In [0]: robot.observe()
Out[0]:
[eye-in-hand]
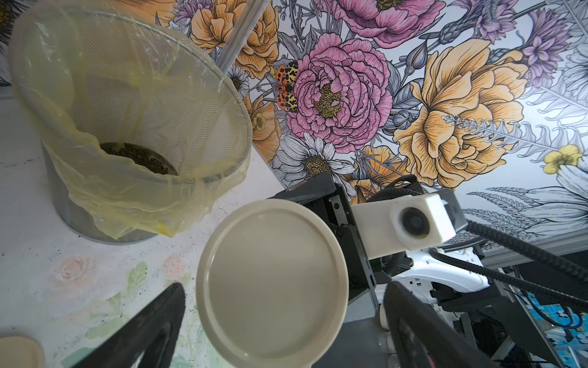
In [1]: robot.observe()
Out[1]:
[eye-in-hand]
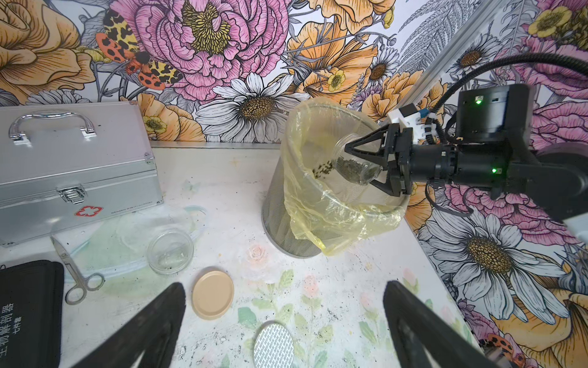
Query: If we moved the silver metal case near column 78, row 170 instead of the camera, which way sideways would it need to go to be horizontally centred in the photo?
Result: right
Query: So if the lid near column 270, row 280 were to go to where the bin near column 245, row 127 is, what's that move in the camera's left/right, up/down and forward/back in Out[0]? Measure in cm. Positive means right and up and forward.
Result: [-6.5, 13.3, 25.1]
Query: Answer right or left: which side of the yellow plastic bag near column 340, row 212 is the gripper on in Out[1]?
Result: left
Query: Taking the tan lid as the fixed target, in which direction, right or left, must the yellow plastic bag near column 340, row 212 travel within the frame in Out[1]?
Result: left
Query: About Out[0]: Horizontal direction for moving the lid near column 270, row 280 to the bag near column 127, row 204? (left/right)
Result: left
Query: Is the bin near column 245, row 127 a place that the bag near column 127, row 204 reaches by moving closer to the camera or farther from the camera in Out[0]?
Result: farther
